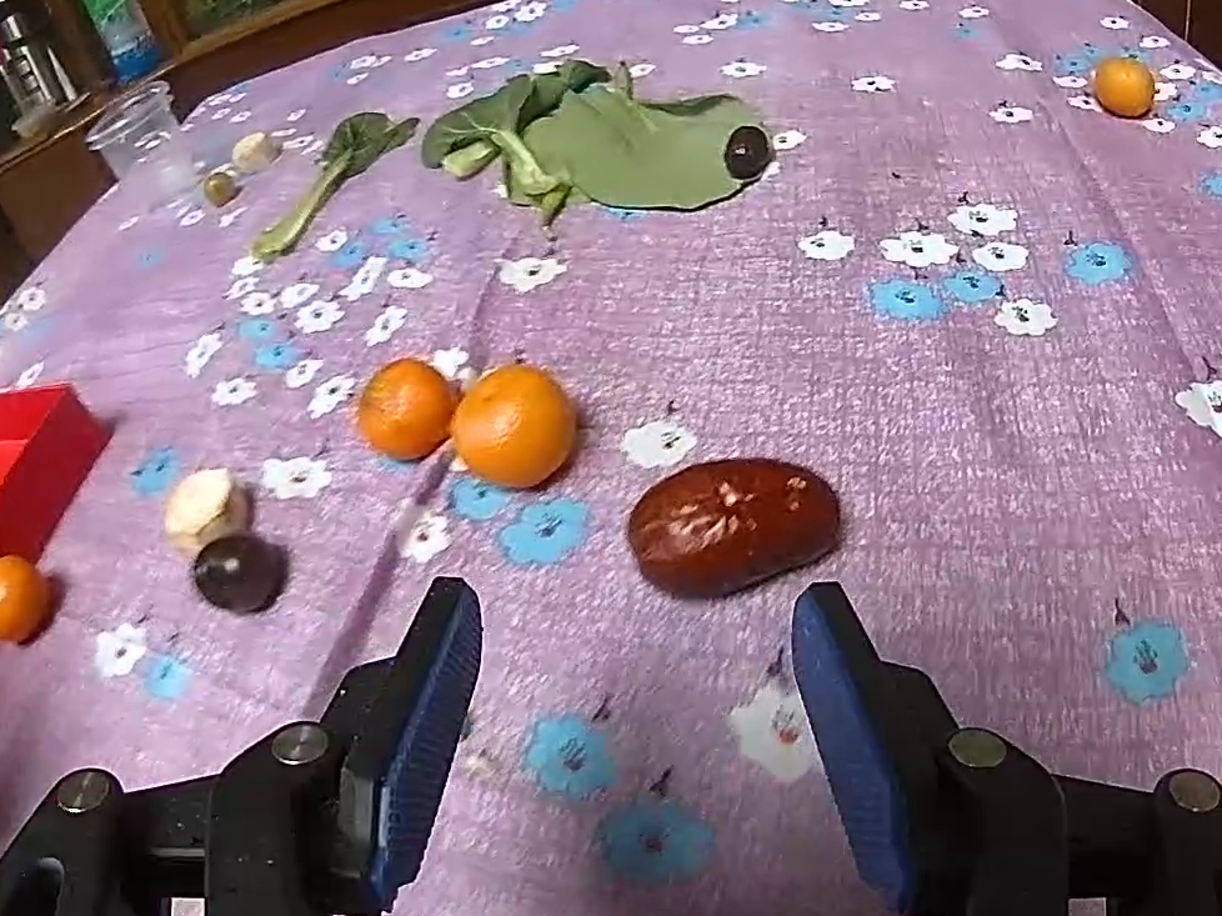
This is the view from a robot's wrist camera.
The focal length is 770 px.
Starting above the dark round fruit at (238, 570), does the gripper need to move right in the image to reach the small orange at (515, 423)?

yes

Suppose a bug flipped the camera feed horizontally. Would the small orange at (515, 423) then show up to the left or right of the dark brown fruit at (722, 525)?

right

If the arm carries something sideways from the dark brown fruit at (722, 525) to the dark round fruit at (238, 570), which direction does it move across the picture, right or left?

left

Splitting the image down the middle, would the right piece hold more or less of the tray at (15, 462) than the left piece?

less

